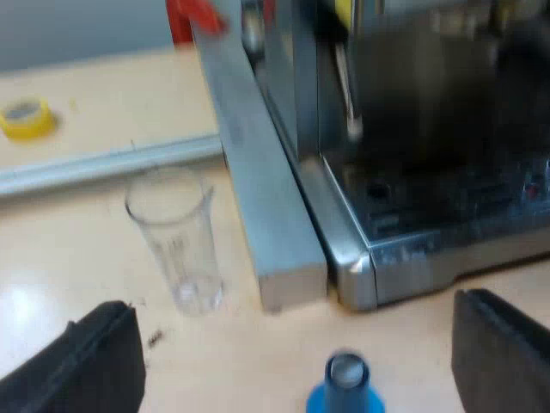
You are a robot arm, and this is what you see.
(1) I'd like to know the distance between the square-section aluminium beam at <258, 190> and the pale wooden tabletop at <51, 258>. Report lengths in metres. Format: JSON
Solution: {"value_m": 0.189}
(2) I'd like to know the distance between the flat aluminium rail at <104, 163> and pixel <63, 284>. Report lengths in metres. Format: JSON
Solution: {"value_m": 0.130}
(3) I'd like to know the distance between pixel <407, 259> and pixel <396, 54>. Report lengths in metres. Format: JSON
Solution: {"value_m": 0.156}
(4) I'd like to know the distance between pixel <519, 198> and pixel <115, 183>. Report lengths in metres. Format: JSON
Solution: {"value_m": 0.360}
